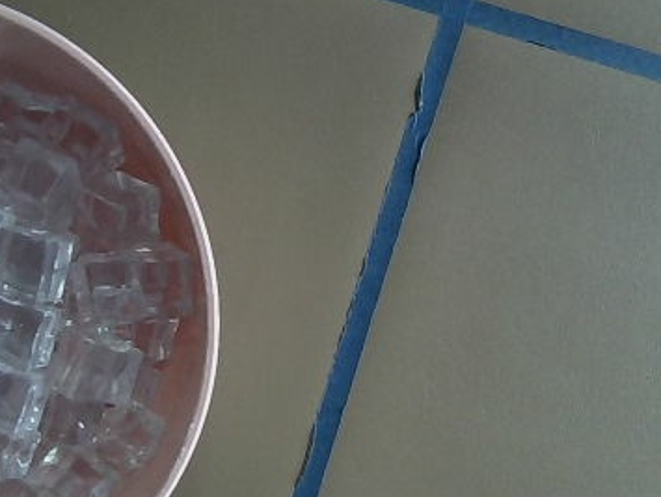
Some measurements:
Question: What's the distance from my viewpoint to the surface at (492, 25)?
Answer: Around 35.6 cm.

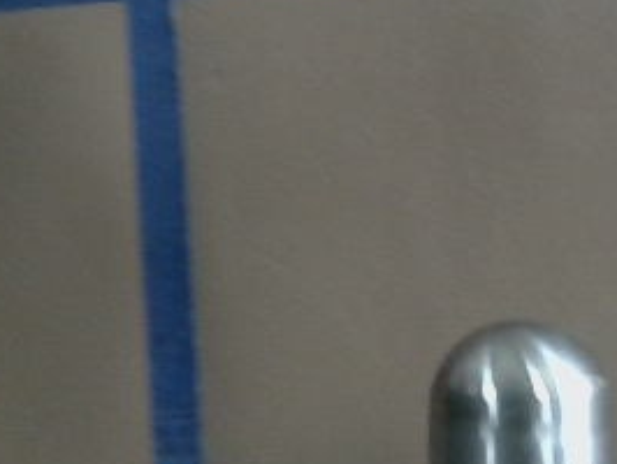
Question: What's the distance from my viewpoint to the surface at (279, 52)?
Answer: Around 20.3 cm.

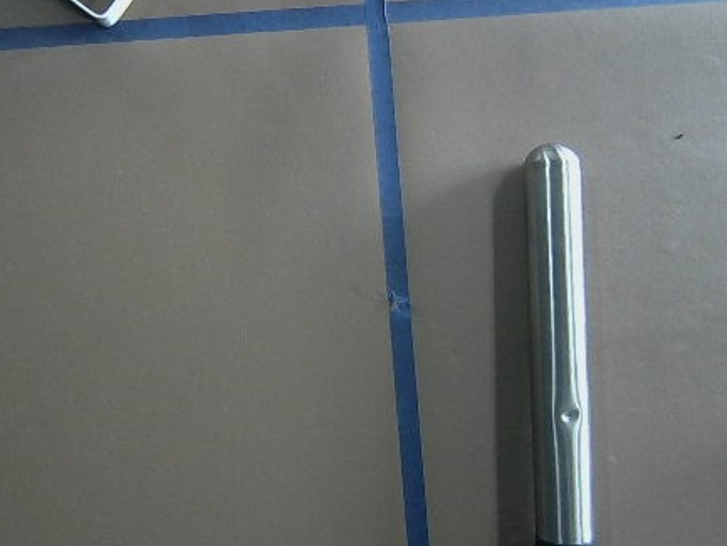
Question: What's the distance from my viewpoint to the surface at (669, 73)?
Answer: Around 37.2 cm.

